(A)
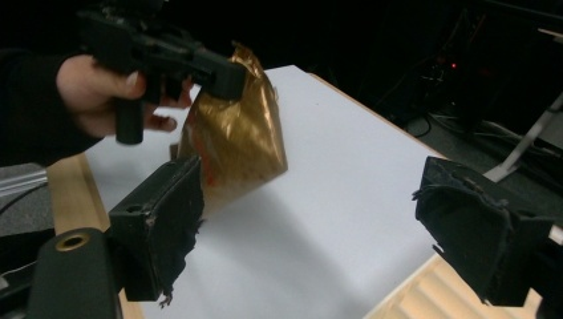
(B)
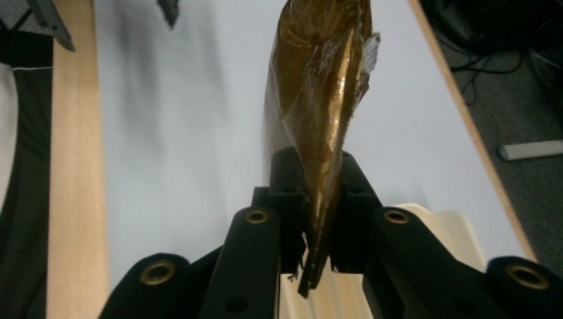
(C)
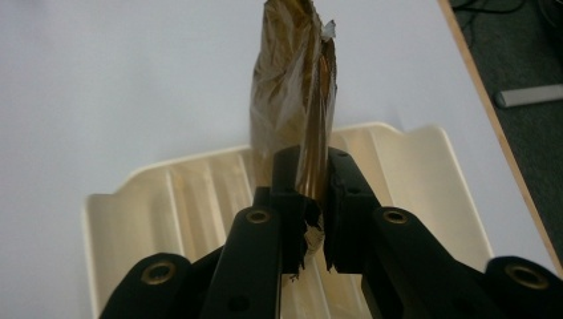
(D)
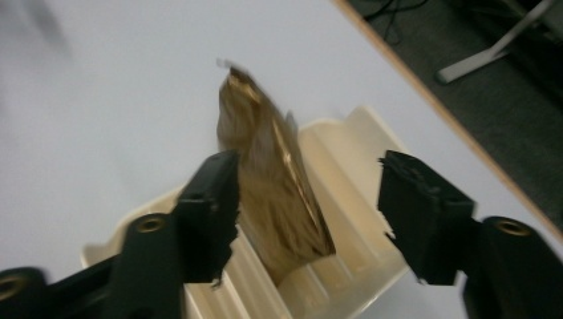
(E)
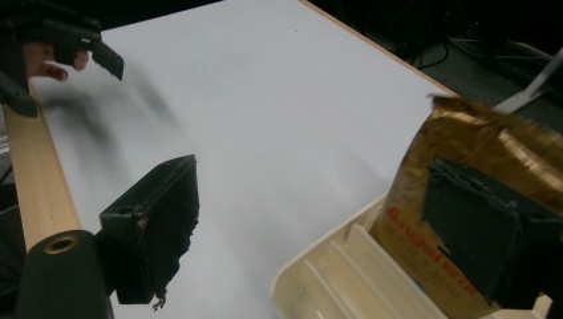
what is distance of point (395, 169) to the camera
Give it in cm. about 34.1 cm
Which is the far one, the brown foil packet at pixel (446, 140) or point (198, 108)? point (198, 108)
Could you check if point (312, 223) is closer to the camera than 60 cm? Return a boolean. true
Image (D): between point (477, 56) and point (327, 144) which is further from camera point (477, 56)
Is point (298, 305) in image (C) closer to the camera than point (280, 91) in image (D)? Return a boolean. true
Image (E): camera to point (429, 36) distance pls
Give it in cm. about 164.0 cm
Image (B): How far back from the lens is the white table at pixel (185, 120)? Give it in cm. about 34.6 cm
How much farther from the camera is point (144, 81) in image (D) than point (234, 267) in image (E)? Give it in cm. 6.7 cm
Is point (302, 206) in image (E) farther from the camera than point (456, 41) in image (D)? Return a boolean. false
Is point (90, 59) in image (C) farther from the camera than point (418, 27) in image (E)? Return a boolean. false
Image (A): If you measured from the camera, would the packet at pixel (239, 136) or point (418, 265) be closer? the packet at pixel (239, 136)
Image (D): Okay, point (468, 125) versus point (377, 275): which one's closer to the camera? point (377, 275)
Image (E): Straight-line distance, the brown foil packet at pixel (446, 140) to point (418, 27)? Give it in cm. about 167.9 cm
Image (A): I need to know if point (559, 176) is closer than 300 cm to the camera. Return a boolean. true
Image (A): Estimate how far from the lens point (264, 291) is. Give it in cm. about 29.0 cm
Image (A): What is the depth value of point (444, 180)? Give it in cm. about 8.4 cm
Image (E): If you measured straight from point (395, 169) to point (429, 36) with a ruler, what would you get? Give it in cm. about 164.6 cm
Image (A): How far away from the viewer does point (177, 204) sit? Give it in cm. about 7.6 cm
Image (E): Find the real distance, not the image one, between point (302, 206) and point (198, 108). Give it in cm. about 20.2 cm
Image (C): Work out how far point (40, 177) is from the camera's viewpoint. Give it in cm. about 22.6 cm
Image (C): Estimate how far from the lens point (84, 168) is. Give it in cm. about 23.4 cm
